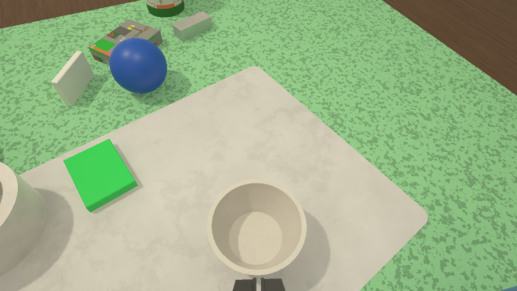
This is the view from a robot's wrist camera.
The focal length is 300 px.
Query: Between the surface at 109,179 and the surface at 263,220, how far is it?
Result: 160 millimeters.
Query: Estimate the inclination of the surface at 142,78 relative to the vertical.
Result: 12°.
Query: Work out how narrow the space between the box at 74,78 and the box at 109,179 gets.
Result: 85 millimeters.
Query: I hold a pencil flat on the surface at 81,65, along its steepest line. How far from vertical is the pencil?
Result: 0°.
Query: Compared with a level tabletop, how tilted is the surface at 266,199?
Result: 69°.
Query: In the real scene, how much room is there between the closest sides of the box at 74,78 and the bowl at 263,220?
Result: 241 millimeters.
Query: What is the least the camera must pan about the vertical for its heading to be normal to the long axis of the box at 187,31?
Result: 44°.
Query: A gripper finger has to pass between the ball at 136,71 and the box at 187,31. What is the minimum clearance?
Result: 73 millimeters.
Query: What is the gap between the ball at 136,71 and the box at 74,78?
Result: 42 millimeters.
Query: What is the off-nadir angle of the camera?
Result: 37°.
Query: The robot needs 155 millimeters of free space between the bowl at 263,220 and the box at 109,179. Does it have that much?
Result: No.
